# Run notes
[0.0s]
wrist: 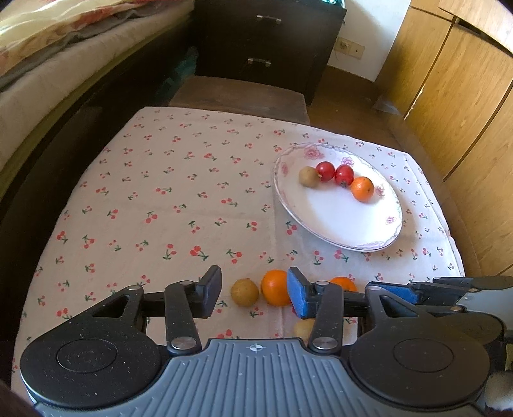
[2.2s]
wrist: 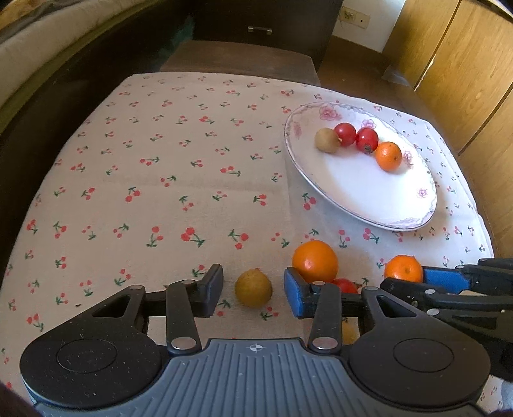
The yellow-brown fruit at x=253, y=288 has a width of 2.5 cm.
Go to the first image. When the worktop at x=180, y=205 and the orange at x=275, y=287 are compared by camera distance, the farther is the worktop.
